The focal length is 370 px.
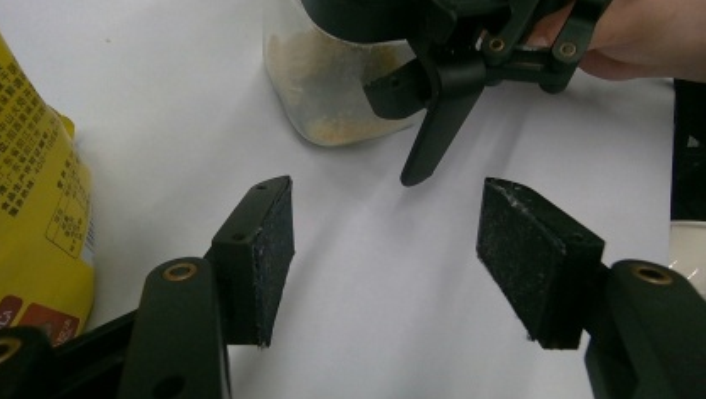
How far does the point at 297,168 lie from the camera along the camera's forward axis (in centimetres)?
17.2

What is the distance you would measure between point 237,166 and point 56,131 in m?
0.08

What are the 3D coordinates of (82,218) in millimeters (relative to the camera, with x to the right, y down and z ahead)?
(-78, 6, 105)

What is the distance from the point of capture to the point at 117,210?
14.0 centimetres

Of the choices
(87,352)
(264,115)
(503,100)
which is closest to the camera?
(87,352)

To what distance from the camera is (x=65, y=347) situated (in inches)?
2.35

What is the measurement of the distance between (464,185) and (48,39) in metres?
0.21

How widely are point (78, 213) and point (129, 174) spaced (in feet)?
0.16

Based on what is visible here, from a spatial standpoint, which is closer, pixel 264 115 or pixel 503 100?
pixel 264 115

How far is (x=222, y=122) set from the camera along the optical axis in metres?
0.17

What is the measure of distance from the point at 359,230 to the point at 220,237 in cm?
9.9

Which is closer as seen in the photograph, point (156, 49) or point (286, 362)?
point (286, 362)

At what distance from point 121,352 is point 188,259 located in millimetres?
19

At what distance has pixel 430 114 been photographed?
0.13 metres

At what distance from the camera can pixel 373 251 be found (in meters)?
0.17

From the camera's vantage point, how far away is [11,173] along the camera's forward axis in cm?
7.5

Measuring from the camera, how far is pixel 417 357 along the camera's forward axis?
0.495ft

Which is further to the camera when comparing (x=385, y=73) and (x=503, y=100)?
(x=503, y=100)

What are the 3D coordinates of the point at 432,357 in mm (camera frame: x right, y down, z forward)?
(33, 66, 153)

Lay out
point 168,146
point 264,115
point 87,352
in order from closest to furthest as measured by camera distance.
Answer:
point 87,352
point 168,146
point 264,115

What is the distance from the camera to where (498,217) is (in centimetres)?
9.6

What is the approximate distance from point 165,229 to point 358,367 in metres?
0.09

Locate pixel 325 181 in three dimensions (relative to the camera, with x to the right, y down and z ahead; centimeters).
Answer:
(-1.3, -0.8, 17.3)
